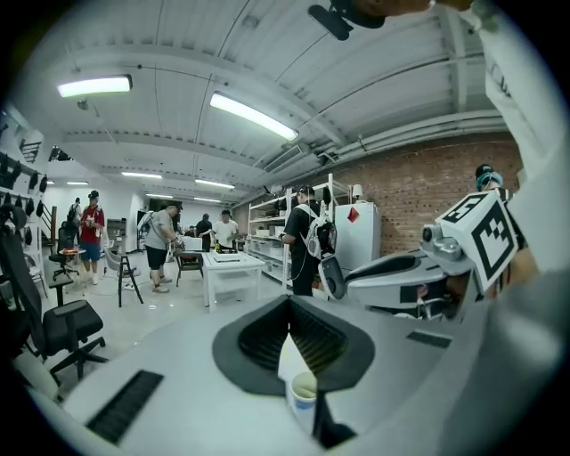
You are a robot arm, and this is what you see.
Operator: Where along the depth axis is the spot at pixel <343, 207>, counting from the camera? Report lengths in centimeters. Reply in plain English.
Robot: From the viewpoint of this photo, the spot at pixel <343, 207> is 168.6 centimeters away.
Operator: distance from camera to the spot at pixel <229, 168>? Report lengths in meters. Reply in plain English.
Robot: The depth of the spot at pixel <229, 168> is 3.521 meters.
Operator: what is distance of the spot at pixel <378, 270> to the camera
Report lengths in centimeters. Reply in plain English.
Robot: The estimated depth of the spot at pixel <378, 270> from the camera is 14.9 centimeters.
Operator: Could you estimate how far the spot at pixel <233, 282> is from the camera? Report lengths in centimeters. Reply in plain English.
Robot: Looking through the camera, the spot at pixel <233, 282> is about 130.5 centimeters away.
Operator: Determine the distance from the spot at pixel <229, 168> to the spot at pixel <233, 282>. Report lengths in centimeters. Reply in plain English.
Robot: The spot at pixel <229, 168> and the spot at pixel <233, 282> are 336.3 centimeters apart.
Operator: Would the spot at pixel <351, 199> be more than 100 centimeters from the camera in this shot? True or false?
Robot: True.
